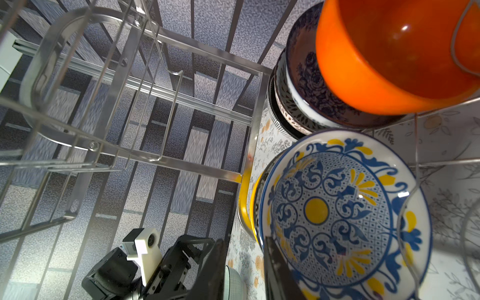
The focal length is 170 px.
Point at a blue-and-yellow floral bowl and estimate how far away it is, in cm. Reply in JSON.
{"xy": [339, 183], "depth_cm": 16.1}
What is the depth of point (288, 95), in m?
0.165
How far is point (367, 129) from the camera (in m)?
0.132
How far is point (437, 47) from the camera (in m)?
0.121
